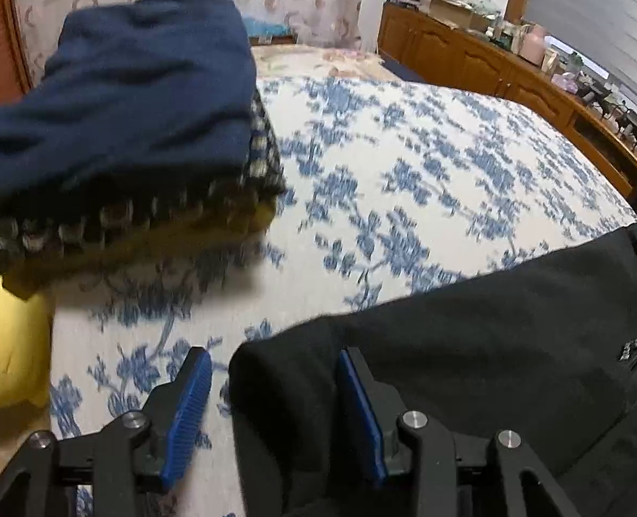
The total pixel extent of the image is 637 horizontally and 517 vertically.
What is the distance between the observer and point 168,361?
0.120 metres

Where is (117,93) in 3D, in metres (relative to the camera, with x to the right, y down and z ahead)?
(-0.099, -0.086, 0.130)

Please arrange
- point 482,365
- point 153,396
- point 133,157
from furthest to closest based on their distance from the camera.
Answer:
point 482,365 > point 133,157 > point 153,396

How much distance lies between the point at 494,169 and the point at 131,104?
0.974 ft

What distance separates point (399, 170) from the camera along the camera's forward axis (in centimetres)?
23.8

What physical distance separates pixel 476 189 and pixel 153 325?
0.808ft

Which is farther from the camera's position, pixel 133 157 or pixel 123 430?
pixel 133 157

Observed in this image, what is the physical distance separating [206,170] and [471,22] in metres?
1.950

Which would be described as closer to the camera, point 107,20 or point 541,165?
point 107,20

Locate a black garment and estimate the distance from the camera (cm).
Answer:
[495, 344], 13.8 cm

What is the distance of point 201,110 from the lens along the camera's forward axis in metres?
0.121

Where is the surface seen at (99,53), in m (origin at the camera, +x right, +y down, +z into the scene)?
(-0.138, -0.140, 0.151)

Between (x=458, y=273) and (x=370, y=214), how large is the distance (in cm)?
6.3

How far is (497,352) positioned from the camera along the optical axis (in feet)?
0.445

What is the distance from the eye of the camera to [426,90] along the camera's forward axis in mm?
385

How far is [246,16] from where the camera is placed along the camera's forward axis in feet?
5.138

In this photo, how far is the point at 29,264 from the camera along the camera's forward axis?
11.5 centimetres

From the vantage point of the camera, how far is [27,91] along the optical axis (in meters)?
0.656
